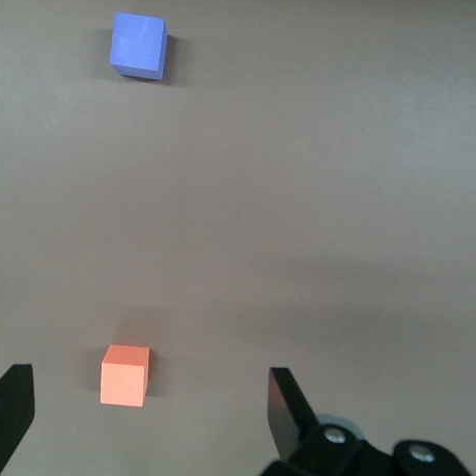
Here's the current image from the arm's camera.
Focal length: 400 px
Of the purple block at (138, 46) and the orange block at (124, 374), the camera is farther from the orange block.
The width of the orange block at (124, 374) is 2.6 inches.
